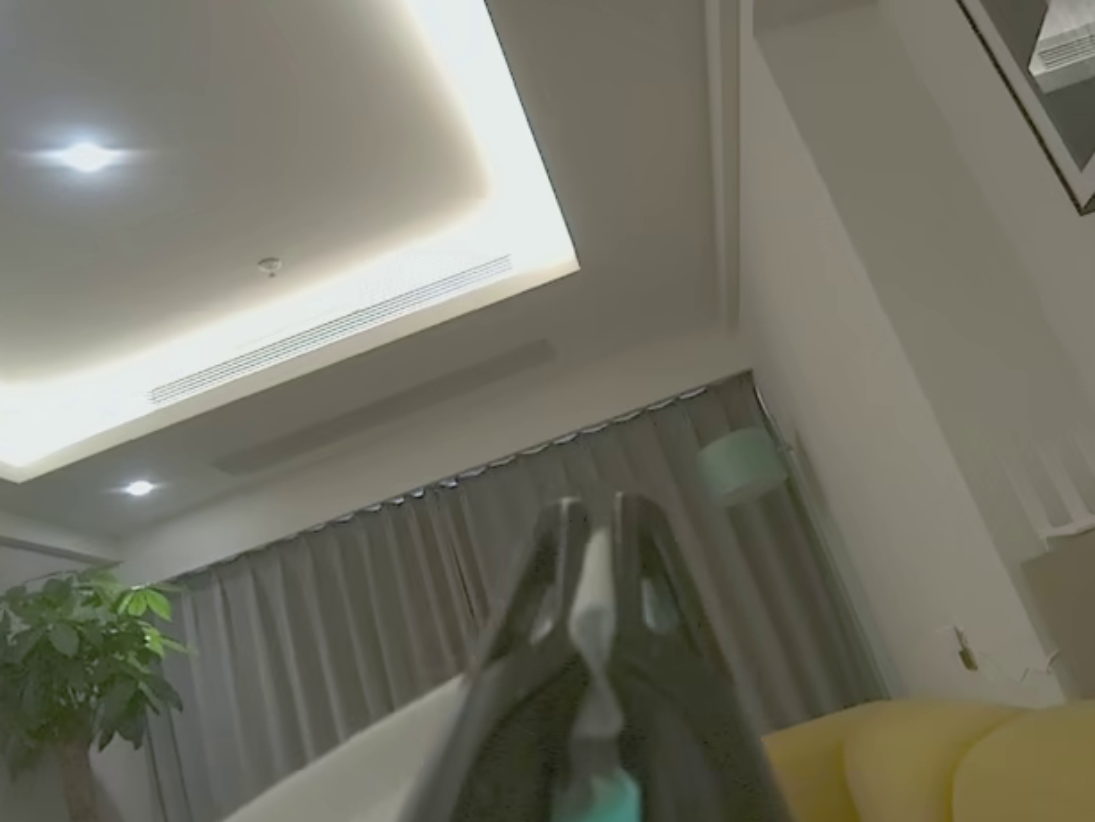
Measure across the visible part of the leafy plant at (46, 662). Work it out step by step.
Physical size ≈ 58.5 cm
Endpoints: (28, 584), (66, 748)
Apparent size = √((66 − 28)² + (748 − 584)²) = 168 px
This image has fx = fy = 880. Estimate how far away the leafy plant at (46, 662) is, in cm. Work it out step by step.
Depth = focal length × physical size / apparent size = 880 × 58.5 / 168 = 306.4 cm
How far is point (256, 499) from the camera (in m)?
3.956
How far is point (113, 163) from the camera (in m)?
2.210
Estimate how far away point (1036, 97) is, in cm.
140.4
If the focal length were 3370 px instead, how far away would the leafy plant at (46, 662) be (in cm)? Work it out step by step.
Depth = focal length × physical size / apparent size = 3370 × 58.5 / 168 = 1173.5 cm
